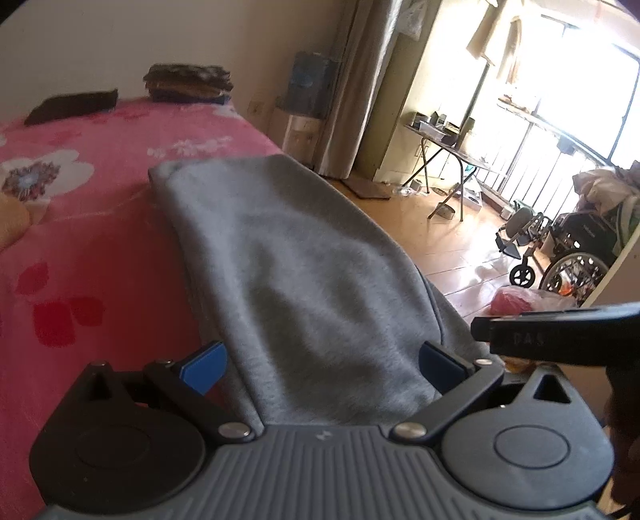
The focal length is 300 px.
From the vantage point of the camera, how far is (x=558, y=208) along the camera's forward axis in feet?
6.58

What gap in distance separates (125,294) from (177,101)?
0.76m

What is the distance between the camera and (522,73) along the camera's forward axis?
1.60 metres

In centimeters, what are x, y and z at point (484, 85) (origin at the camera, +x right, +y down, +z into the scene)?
(125.8, -148.3, 168.0)

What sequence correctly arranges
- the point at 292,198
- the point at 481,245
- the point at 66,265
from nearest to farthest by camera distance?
the point at 66,265 < the point at 292,198 < the point at 481,245

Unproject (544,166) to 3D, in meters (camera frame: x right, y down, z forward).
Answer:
(2.064, -1.034, 2.041)

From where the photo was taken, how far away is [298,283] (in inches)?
8.92

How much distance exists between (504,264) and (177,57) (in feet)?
7.64

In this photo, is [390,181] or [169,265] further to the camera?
[390,181]

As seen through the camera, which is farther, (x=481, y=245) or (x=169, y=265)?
(x=481, y=245)

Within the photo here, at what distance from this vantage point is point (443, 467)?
46 mm

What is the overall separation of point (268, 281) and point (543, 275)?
1.57m

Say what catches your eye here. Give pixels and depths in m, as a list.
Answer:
- grey sweatshirt [288,272]: 0.233 m
- pink floral bed [80,248]: 0.226 m

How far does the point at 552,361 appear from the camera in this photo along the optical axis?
9.1 centimetres

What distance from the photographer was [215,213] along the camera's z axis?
25.9cm

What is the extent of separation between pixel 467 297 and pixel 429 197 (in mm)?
1103

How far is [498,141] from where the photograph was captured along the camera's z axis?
7.637 ft

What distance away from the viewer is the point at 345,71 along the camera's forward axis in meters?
1.38
